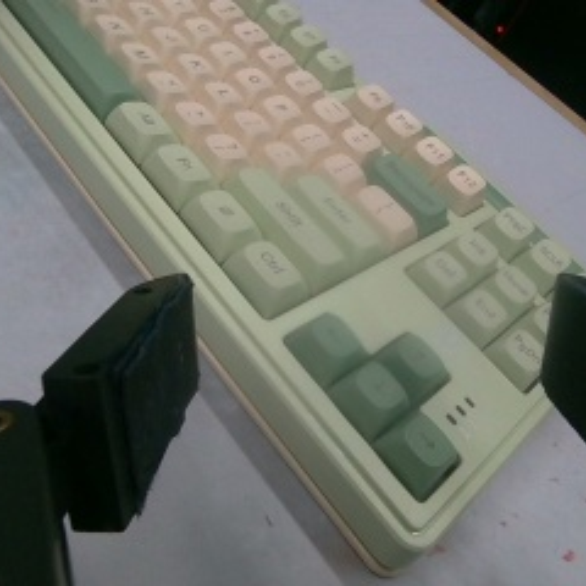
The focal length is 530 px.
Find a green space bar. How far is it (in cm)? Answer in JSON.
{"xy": [91, 72], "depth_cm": 18.5}
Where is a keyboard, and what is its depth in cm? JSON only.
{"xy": [274, 184], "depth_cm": 18.2}
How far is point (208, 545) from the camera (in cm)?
13.1
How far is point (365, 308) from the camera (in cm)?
17.0
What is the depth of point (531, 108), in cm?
41.2
